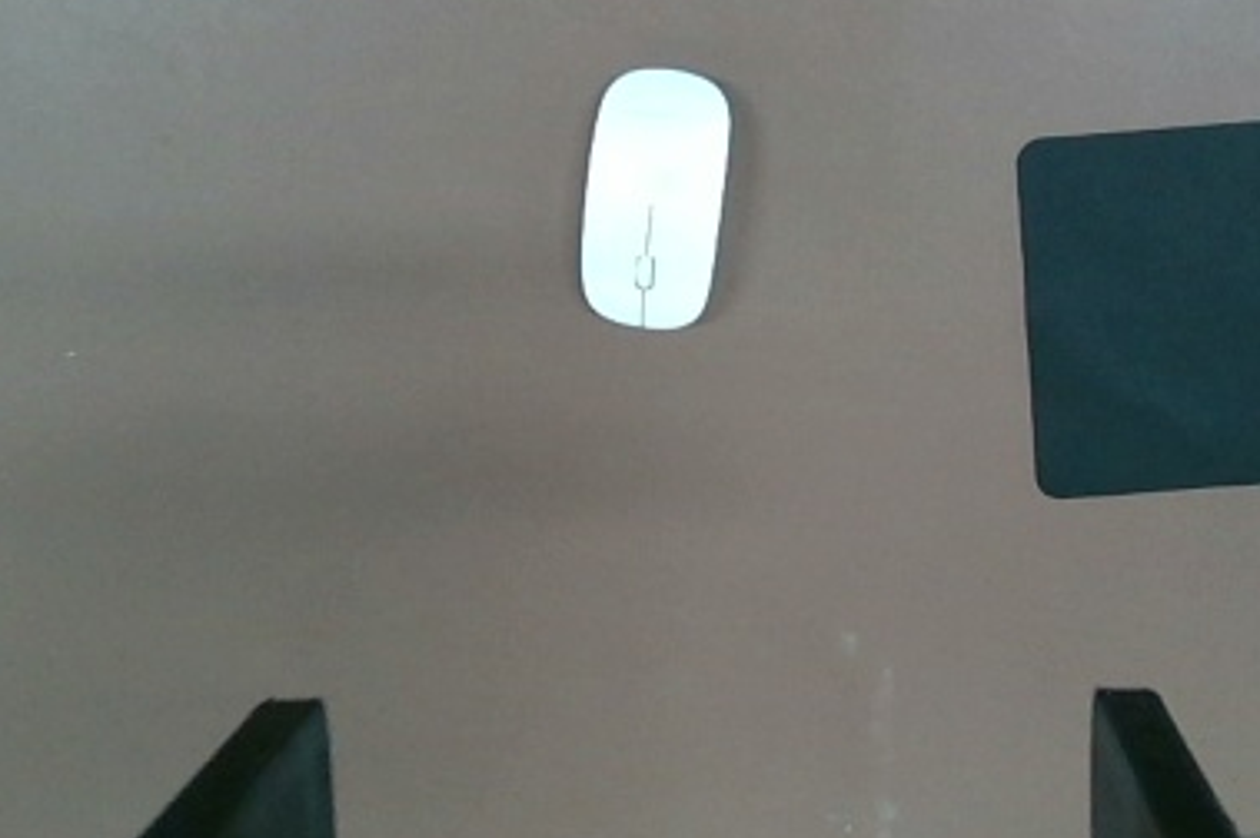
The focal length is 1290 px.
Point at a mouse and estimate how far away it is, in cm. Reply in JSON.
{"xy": [659, 147], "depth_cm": 55.2}
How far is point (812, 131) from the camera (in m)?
0.562
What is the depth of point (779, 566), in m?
0.589
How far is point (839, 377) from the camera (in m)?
0.576
